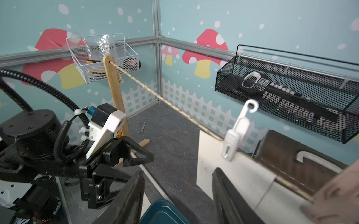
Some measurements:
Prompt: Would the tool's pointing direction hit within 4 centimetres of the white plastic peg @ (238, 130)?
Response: No.

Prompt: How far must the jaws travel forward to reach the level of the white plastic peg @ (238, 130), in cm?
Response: 6 centimetres.

